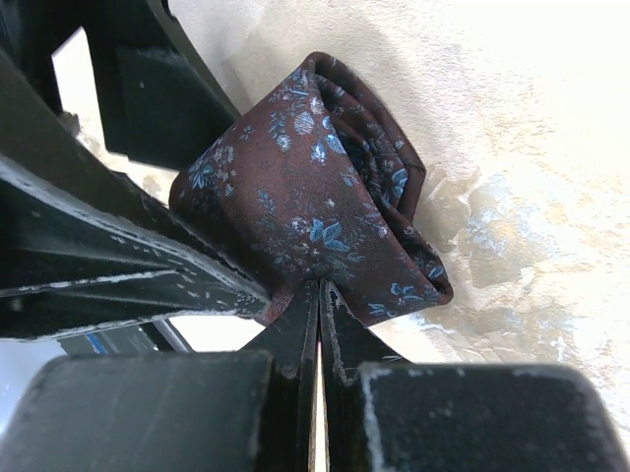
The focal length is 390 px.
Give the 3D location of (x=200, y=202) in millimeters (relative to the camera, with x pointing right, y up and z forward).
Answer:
(-42, 14, 133)

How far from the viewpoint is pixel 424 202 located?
15.3 cm

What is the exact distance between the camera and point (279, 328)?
0.318 ft

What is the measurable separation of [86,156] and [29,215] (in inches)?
1.04

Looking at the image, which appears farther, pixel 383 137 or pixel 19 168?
pixel 383 137

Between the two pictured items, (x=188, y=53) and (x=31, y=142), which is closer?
(x=31, y=142)

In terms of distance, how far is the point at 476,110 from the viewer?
0.442 feet

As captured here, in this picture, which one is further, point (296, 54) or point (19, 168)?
point (296, 54)

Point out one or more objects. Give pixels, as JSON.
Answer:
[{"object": "tie", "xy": [296, 187]}]

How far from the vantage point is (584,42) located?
0.115 metres

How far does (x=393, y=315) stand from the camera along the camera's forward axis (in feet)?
0.466

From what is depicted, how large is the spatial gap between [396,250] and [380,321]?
0.037 metres

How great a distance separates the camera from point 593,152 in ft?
0.400

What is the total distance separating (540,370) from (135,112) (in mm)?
160

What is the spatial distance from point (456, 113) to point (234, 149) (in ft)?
0.260

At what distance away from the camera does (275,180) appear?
118 millimetres

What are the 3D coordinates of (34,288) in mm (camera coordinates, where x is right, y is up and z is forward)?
(-75, -12, 100)

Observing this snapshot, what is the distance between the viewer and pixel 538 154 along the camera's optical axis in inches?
5.10
